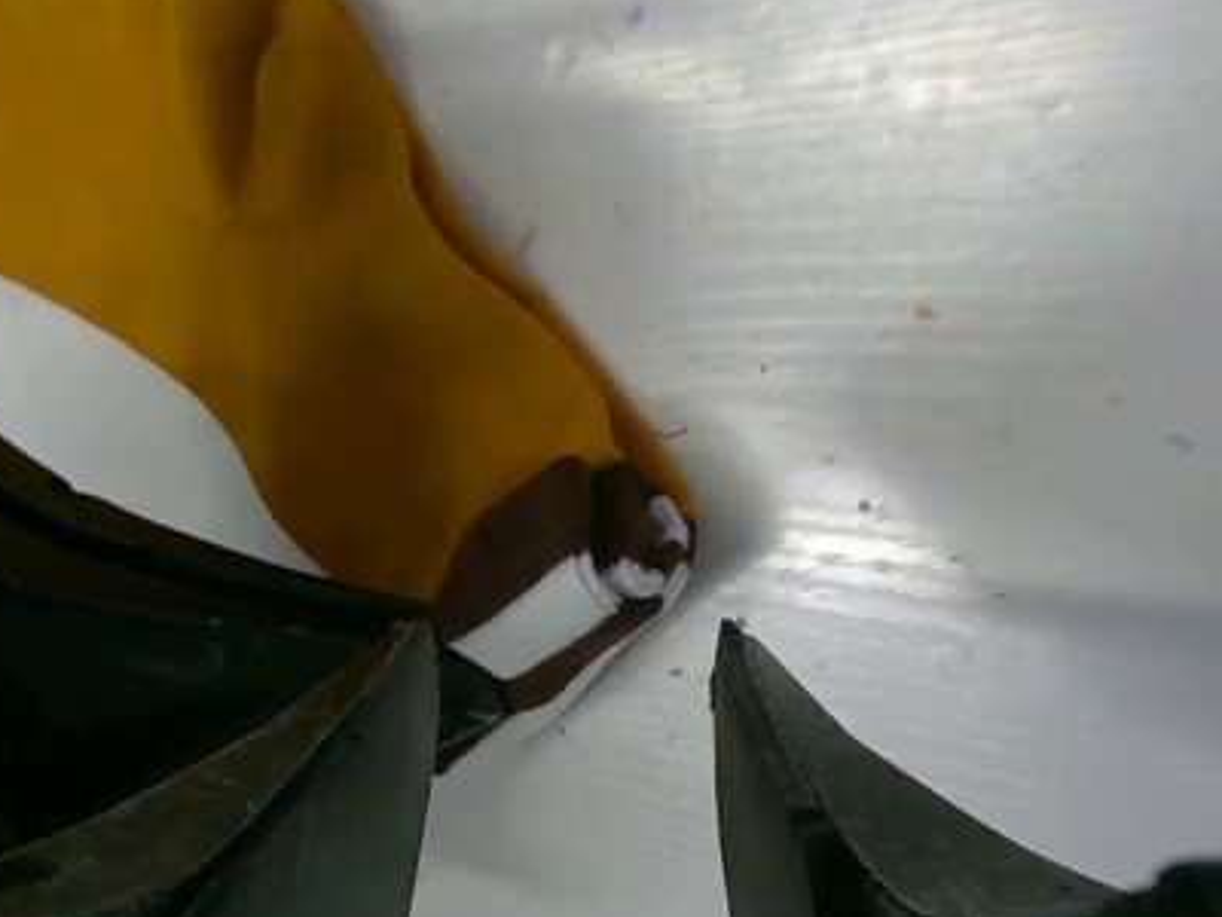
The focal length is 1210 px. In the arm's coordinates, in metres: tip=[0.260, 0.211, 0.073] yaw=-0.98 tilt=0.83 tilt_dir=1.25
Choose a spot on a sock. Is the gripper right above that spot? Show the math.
Sock: pixel (172, 145)
Spot straight below the gripper: (794, 548)
Error right in the image ≈ -0.139 m
Error up in the image ≈ 0.068 m
Image right, in the arm's axes = (cos(yaw), sin(yaw)) = (cos(-0.98), sin(-0.98)) = (0.557, -0.830)
Image up, in the arm's axes = (-sin(yaw), cos(yaw)) = (0.830, 0.557)
Move = error right × image right + error up × image up = -0.139 × (0.557, -0.830) + 0.068 × (0.830, 0.557) = (-0.021, 0.153) m
Goal = tip + move = (0.260, 0.211) + (-0.021, 0.153) = (0.239, 0.364) m
Length of the move = √((-0.021)² + 0.153²) = 0.154 m
Lined up (within 0.02 m)? 0.154 ≥ 0.02, so no
